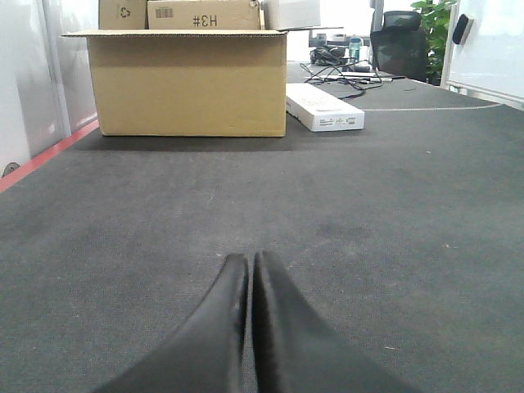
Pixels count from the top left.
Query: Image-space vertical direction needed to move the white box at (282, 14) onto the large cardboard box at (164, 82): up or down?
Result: down
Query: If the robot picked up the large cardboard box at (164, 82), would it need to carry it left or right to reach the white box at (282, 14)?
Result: right
